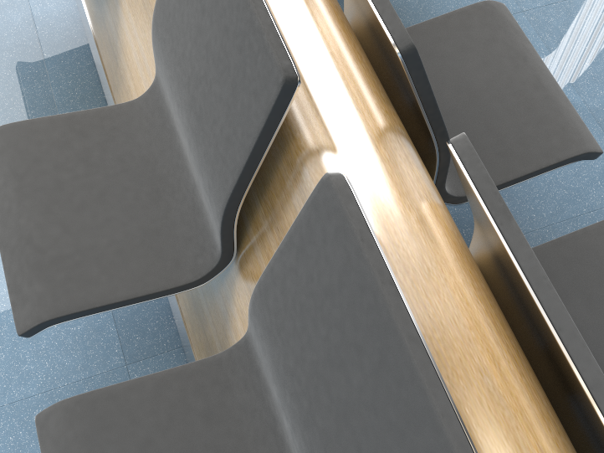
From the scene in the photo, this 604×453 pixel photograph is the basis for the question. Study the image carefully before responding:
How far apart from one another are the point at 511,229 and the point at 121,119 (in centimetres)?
102

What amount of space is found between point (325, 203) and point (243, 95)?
0.94 feet

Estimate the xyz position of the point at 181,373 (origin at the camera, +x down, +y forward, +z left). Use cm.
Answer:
(28, 138, 22)

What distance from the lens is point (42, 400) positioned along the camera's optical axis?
1.75 m

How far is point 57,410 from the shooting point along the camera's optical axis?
132 centimetres

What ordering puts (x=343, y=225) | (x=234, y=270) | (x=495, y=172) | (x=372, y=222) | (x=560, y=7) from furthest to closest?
(x=560, y=7) > (x=495, y=172) > (x=234, y=270) > (x=372, y=222) > (x=343, y=225)

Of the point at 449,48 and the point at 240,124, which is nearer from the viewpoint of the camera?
the point at 240,124

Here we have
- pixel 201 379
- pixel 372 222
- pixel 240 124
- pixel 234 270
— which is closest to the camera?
pixel 372 222

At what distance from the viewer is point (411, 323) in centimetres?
89

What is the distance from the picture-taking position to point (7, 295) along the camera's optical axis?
6.18ft

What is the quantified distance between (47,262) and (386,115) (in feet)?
2.41

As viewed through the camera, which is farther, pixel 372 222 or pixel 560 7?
pixel 560 7

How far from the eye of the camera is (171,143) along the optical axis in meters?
1.61

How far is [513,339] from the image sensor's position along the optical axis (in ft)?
3.38

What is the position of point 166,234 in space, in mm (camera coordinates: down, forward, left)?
(18, 1537, 278)

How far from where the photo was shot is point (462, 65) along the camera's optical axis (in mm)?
1763

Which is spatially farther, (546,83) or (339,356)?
(546,83)

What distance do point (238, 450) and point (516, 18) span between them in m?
1.72

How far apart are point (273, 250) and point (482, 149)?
60 cm

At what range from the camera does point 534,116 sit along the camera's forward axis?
167 centimetres

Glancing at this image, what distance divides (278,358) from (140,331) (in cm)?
76

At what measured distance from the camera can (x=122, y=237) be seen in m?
1.52

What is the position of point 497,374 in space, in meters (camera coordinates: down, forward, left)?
(0.20, 0.97, -0.26)
